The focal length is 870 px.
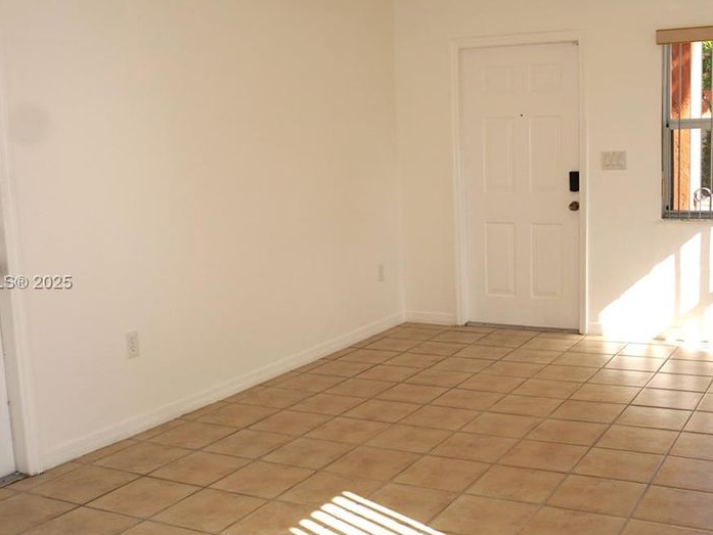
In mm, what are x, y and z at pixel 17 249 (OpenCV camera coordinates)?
(-1407, -75, 3859)

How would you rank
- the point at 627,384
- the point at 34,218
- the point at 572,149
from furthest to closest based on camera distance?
the point at 572,149
the point at 627,384
the point at 34,218

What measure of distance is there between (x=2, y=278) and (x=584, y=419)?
2.70m

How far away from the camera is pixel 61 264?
13.3 feet

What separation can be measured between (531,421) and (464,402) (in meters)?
0.48

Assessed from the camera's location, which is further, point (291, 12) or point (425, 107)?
point (425, 107)

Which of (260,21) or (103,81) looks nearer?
(103,81)

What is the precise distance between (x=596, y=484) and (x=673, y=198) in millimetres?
2816

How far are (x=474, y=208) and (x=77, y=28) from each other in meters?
3.20

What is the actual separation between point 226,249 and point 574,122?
101 inches

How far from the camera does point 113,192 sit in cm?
429

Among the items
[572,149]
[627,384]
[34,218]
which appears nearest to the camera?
[34,218]

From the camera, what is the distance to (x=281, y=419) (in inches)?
177

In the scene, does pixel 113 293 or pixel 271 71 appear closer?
pixel 113 293

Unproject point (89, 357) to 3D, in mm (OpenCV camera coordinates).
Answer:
(-1218, 417, 4189)

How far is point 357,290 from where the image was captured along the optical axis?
614 cm

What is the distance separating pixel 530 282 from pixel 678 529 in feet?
11.2

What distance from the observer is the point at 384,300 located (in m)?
6.47

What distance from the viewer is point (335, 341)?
5879mm

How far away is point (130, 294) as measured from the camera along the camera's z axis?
4.39 metres

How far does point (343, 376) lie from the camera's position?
5258 mm

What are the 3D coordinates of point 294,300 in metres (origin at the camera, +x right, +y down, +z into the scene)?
(-0.38, 0.20, 5.49)

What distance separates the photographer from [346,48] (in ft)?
19.4
